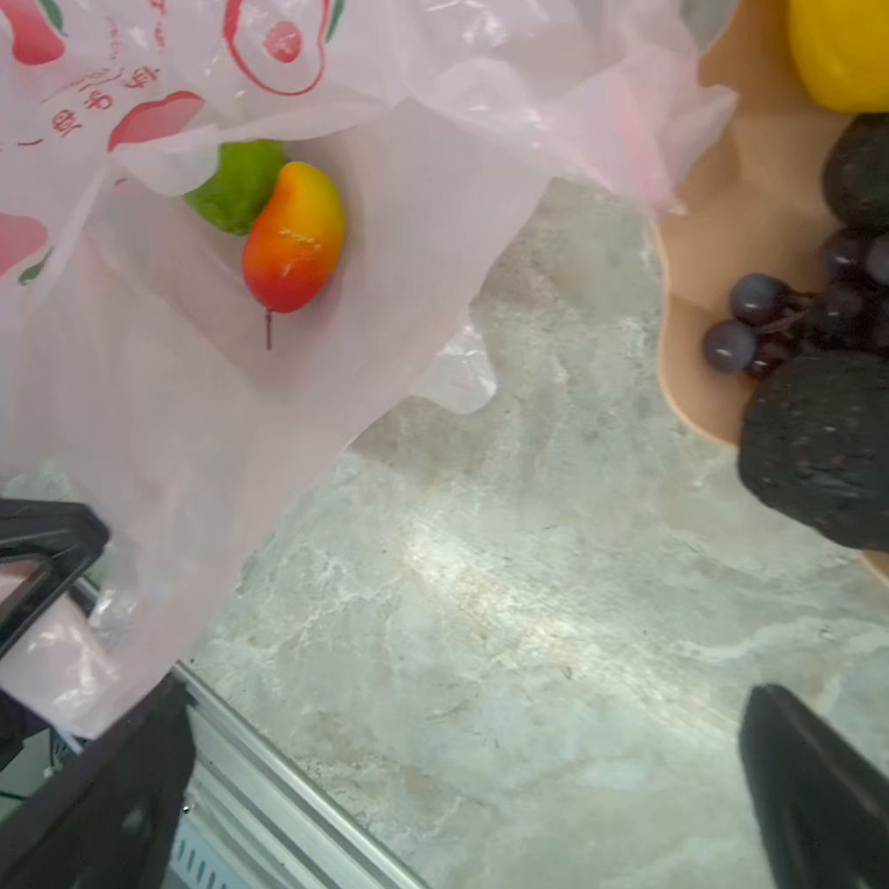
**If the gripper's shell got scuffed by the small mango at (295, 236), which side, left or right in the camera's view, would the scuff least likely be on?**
right

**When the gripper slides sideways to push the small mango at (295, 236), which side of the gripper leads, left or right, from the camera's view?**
left

